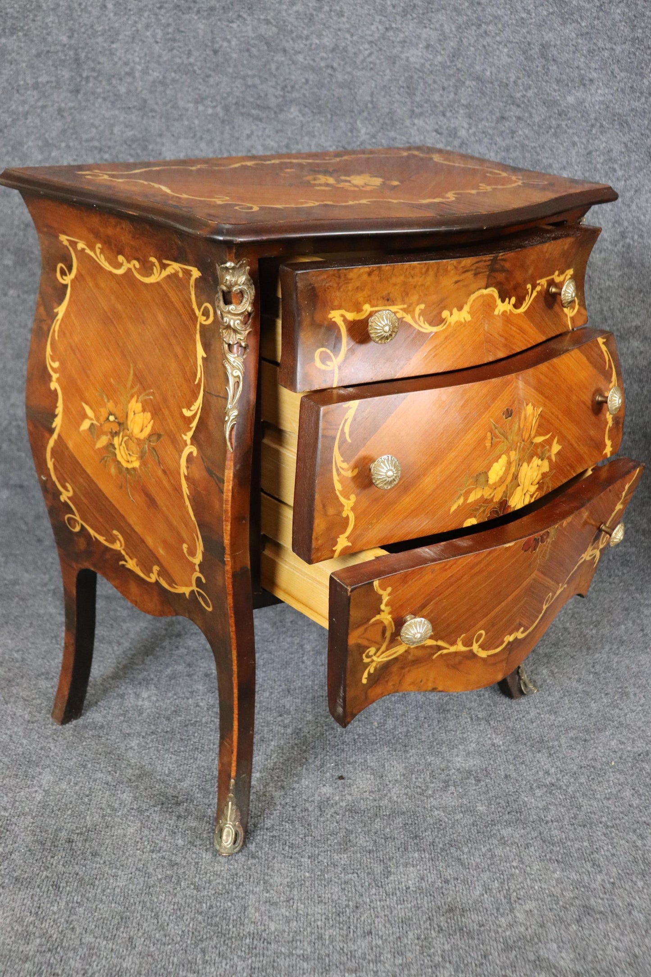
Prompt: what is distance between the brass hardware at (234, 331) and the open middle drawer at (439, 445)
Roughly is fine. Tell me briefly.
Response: Somewhere around 0.3 m.

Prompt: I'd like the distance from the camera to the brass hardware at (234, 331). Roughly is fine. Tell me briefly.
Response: Around 1.7 m.

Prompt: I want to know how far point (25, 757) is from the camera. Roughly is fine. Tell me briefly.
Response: Approximately 2.1 m.

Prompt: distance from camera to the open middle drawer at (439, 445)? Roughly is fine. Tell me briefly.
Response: The open middle drawer at (439, 445) sits about 1.8 m away.

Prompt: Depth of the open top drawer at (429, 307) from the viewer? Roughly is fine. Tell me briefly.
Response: The camera is 1.7 m from the open top drawer at (429, 307).

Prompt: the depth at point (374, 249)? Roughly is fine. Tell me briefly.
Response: 1.7 m from the camera.

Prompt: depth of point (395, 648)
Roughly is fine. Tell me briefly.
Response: The depth is 1.7 m.

